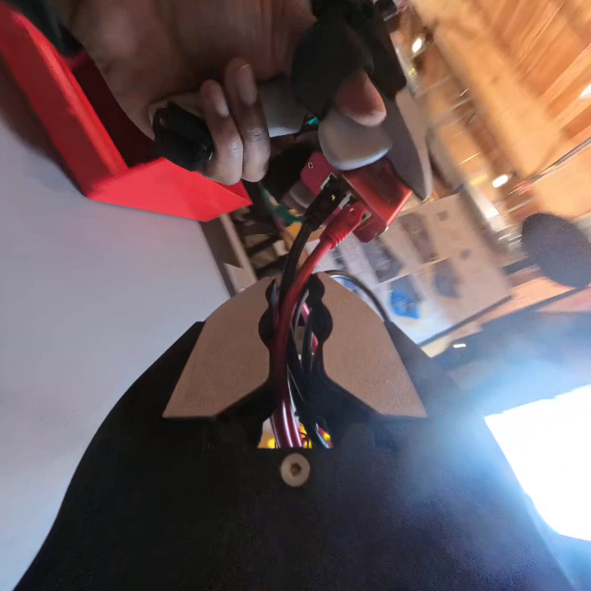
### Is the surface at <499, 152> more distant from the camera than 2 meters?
Yes

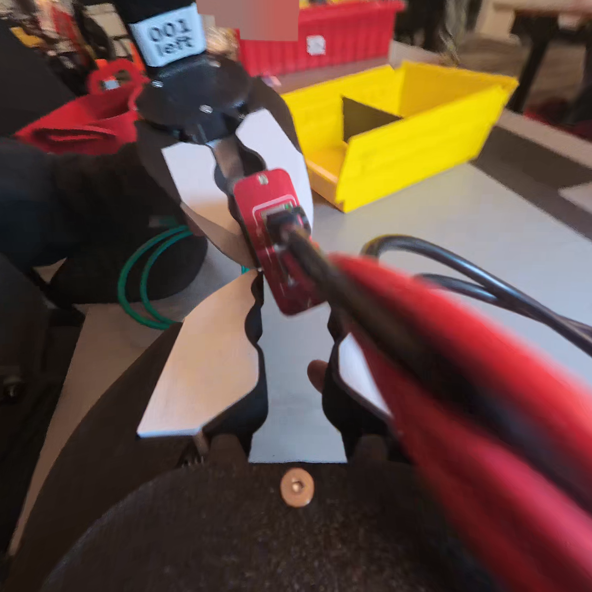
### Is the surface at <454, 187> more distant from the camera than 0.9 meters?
No

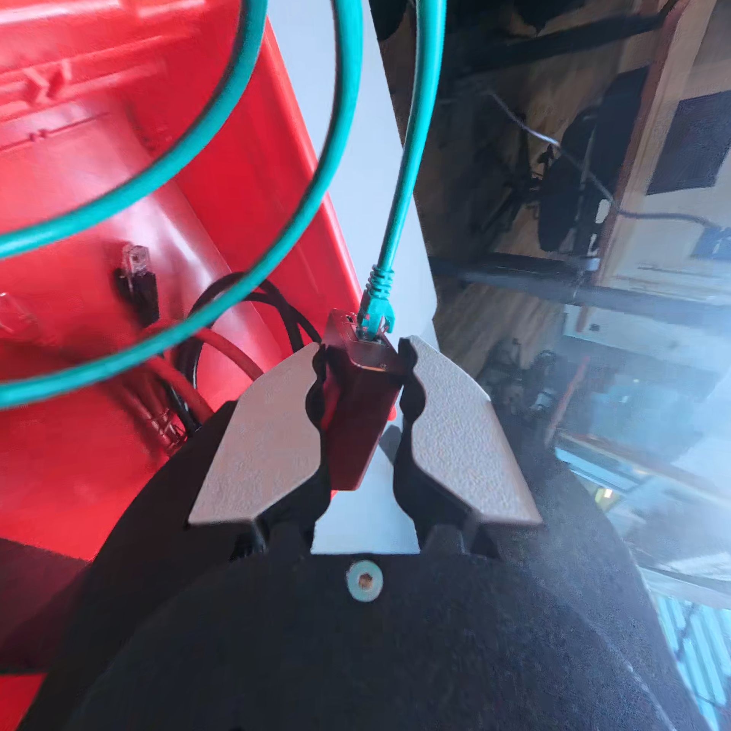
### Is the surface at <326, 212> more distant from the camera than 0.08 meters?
Yes

